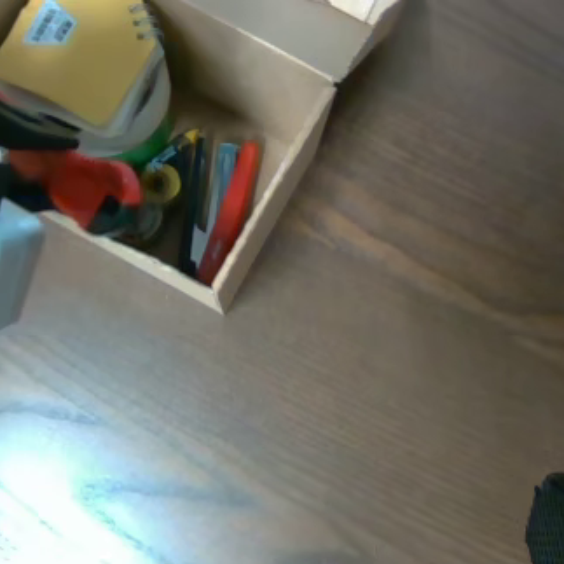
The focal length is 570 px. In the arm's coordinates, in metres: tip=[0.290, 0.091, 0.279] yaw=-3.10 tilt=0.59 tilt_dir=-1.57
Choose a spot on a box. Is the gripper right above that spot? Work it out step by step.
Box: at (264, 53)
Where the gripper would land: (248, 430)
Gap right in the image: about 0.006 m
Gap up in the image: about 0.214 m
Image right, in the arm's axes = (cos(yaw), sin(yaw)) = (cos(-3.10), sin(-3.10)) = (-0.999, -0.042)
Image up, in the arm's axes = (-sin(yaw), cos(yaw)) = (0.042, -0.999)
Move = gap right * image right + gap up * image up = 0.006 * (-0.999, -0.042) + 0.214 * (0.042, -0.999) = (0.003, -0.214) m
New position = tip + move = (0.290, 0.091) + (0.003, -0.214) = (0.293, -0.123) m
Distance to move = sqrt(0.003^2 + (-0.214)^2) = 0.214 m
Lined up (within 0.02 m)? 0.214 >= 0.02, so no
